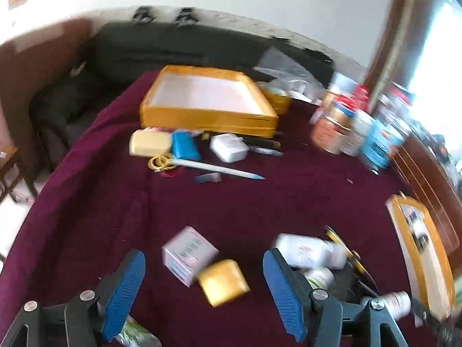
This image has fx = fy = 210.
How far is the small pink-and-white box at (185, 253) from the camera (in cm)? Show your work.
Physical size: about 3.9 cm
Endpoints: (170, 239), (203, 269)
Apparent size = sqrt((203 - 170)^2 + (269 - 239)^2) = 45 px
Depth = focal length * physical size / apparent size = 210 * 3.9 / 45 = 18.2 cm
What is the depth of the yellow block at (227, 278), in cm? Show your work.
Physical size: about 4.1 cm
Endpoints: (202, 291), (242, 272)
Apparent size = sqrt((242 - 202)^2 + (291 - 272)^2) = 44 px
Depth = focal length * physical size / apparent size = 210 * 4.1 / 44 = 19.6 cm
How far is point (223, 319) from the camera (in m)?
0.188
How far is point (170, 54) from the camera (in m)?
1.153
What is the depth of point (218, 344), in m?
0.170
